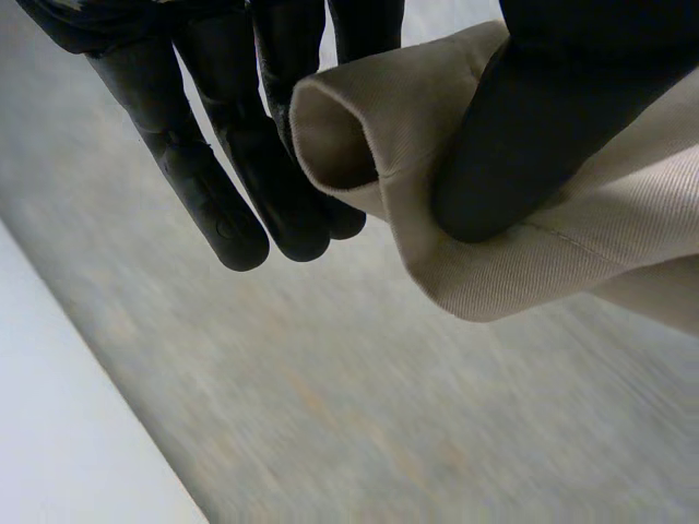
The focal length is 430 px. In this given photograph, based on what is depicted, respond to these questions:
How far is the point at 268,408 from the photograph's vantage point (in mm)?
648

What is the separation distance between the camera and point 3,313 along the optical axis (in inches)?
25.80

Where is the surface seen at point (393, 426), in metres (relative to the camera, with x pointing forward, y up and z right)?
(0.607, -0.228, 0.061)

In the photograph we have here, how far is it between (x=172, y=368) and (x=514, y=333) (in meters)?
0.54

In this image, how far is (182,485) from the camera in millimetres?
650

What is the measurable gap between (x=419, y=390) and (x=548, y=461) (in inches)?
7.54

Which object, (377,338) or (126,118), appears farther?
(126,118)

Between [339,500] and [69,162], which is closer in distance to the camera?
[339,500]

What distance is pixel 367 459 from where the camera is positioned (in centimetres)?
60.3

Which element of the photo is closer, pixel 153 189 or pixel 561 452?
pixel 561 452

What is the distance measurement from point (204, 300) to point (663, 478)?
0.70 meters

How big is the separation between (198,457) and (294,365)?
20.4cm

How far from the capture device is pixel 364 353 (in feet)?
2.10

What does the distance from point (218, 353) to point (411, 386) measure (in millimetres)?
308

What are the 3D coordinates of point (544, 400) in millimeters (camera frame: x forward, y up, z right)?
(590, -187, 268)

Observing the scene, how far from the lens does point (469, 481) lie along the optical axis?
22.71 inches

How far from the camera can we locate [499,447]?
582mm

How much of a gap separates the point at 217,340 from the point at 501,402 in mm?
441

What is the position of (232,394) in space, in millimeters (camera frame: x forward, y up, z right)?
(665, -201, -184)

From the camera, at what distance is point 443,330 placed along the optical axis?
2.057ft

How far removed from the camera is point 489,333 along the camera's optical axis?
0.62 m
